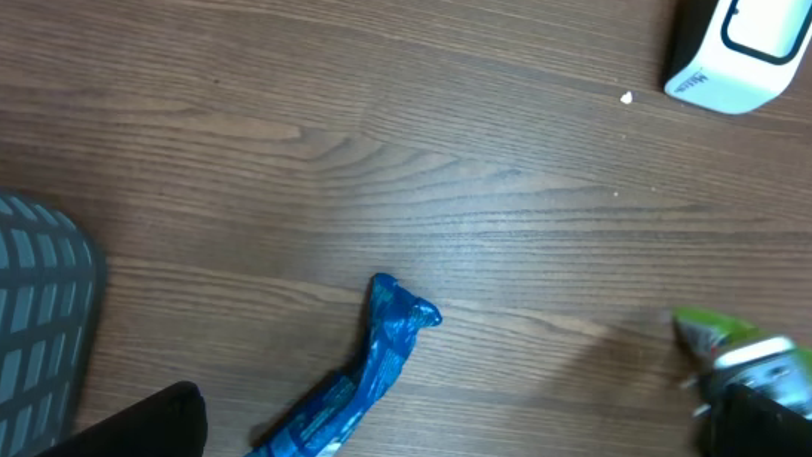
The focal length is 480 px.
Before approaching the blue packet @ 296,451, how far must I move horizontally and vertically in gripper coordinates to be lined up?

left: 11.2 centimeters / down: 21.3 centimeters

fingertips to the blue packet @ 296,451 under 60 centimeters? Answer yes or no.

yes

